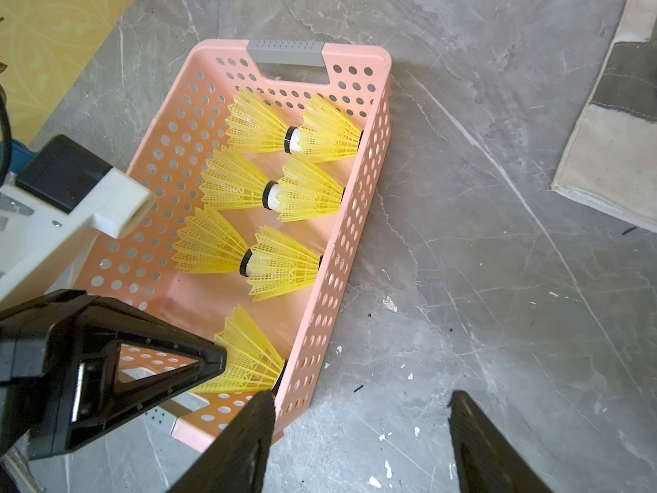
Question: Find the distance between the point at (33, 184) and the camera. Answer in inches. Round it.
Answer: 6

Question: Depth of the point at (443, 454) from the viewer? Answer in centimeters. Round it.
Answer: 20

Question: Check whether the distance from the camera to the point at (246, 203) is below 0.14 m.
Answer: No.

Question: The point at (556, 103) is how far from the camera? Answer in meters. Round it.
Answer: 0.25

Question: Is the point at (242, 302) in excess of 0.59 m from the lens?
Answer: No.

